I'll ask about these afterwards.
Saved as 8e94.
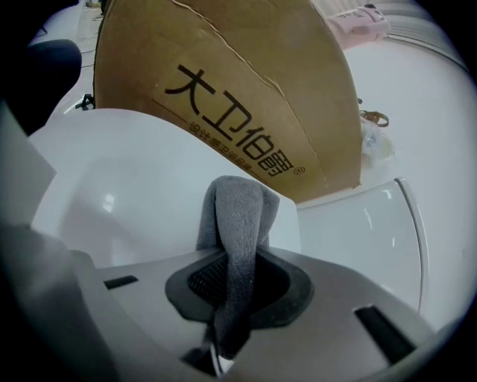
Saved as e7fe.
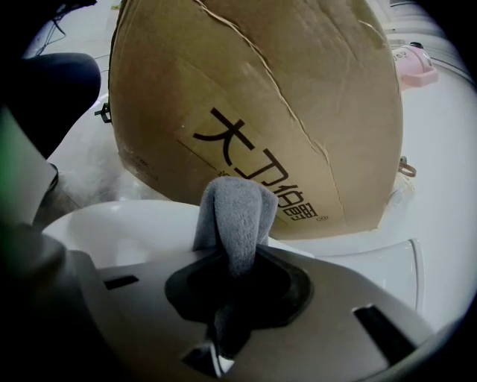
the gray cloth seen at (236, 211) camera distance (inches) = 4
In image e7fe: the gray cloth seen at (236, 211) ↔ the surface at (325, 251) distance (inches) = 20
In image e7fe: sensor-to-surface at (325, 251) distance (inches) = 15
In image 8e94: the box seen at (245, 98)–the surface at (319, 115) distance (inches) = 6
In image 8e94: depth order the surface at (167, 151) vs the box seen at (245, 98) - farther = box seen at (245, 98)
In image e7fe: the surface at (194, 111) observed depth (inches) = 5
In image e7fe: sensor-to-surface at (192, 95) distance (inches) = 4
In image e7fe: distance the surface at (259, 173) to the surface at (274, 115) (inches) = 4
